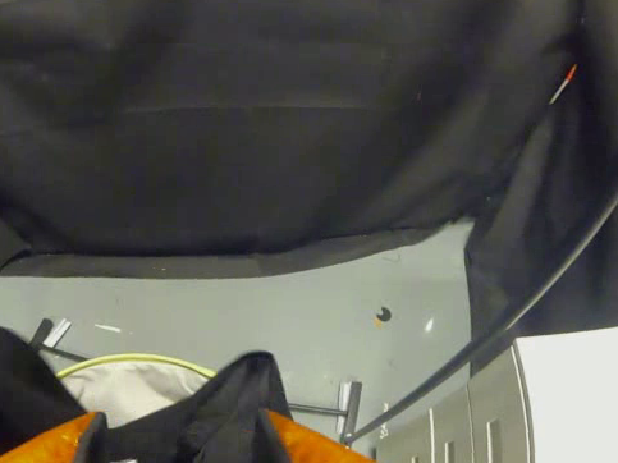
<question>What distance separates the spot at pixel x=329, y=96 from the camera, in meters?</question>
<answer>roughly 0.807 m</answer>
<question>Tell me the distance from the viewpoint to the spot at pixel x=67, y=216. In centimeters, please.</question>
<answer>roughly 84.8 cm</answer>
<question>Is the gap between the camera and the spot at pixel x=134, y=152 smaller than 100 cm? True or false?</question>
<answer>true</answer>
